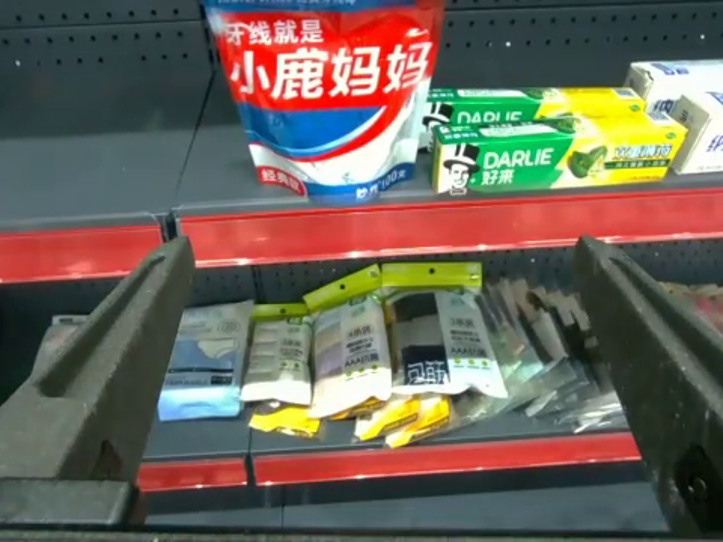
- distance camera to the surface at (607, 103): 41.5 cm
- est. distance the surface at (3, 109) to the surface at (61, 217): 25.3 cm
- camera range to the surface at (125, 170): 42.3 cm
